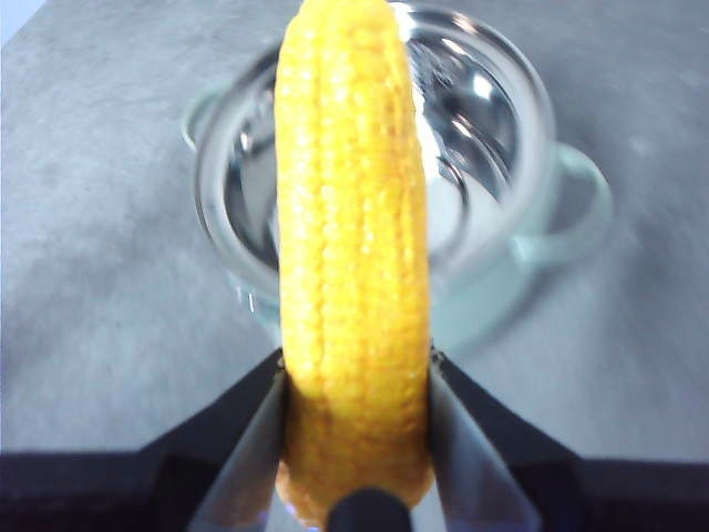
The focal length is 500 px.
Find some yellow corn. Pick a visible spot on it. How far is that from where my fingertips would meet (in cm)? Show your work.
Where the fingertips would meet: pixel (362, 360), depth ≈ 13.4 cm
Yellow corn: pixel (352, 245), depth ≈ 10.5 cm
Forward = object depth - fingertip depth = 10.5 - 13.4 = -2.9 cm
Right of the fingertips ≈ -0.2 cm
Down from the fingertips ≈ -3.0 cm
Total distance = sqrt(forward^2 + right^2 + down^2) = sqrt((-2.9)^2 + (-0.2)^2 + (-3.0)^2) = 4.2 cm
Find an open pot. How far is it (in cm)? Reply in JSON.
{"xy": [487, 188], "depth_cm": 40.8}
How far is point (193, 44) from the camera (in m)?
0.64
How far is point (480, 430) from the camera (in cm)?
8.9
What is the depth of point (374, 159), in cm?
10.5
